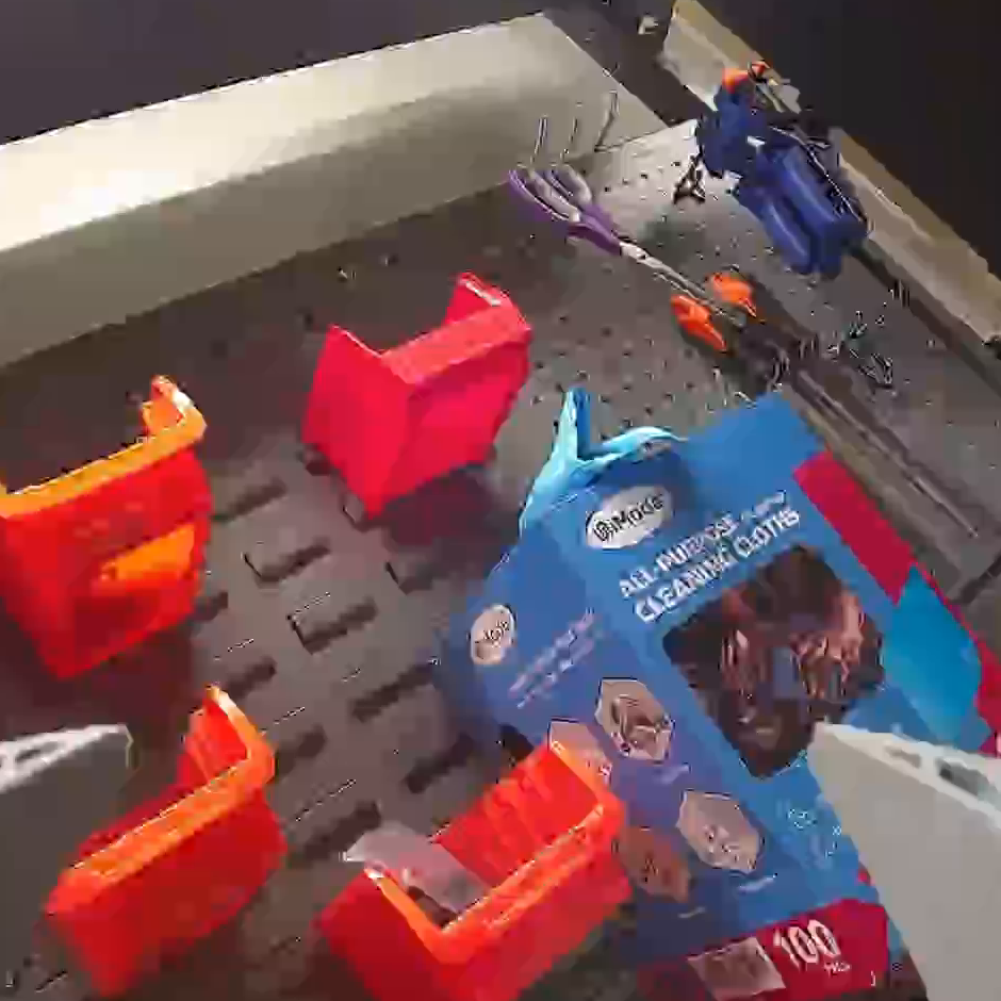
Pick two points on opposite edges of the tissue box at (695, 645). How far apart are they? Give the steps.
Actual size ≈ 22.3 cm
Edges: (585, 485), (889, 926)
Apparent size = √((889 - 585)² + (926 - 485)²) = 536 px
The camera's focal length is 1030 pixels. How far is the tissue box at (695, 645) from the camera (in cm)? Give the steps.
Distance from the camera = focal length · actual size / apparent size = 1030 · 22.3 / 536 = 42.9 cm
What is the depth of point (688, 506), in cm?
48.6
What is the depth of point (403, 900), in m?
0.39
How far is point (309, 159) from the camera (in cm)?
103.1
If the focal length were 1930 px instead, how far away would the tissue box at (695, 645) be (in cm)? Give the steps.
Distance from the camera = focal length · actual size / apparent size = 1930 · 22.3 / 536 = 80.3 cm
